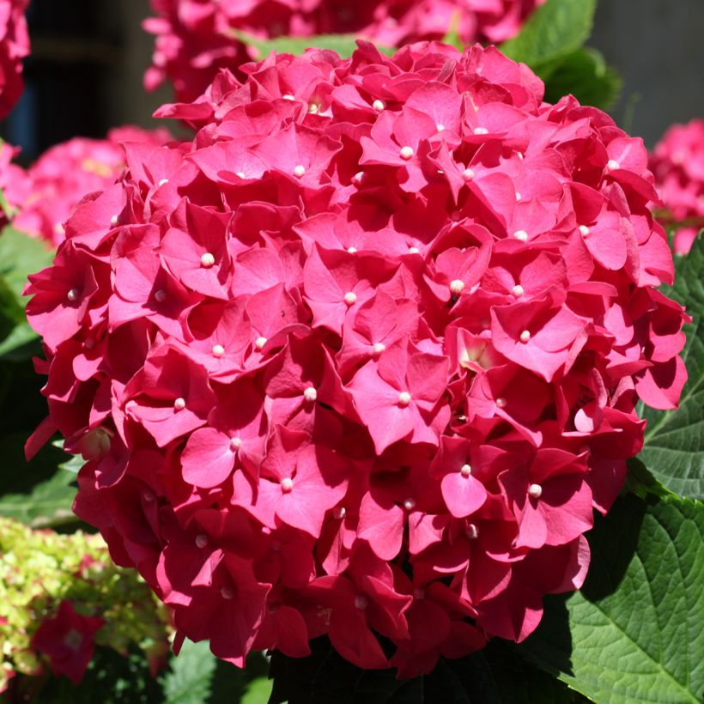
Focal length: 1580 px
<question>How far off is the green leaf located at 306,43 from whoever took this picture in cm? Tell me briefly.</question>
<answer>Measured from the camera, the green leaf located at 306,43 is 54.4 cm away.</answer>
